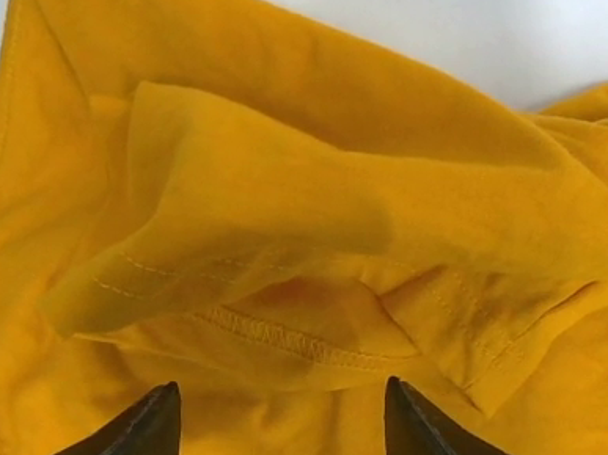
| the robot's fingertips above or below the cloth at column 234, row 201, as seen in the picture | below |
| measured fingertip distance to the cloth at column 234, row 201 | 0.05 metres |
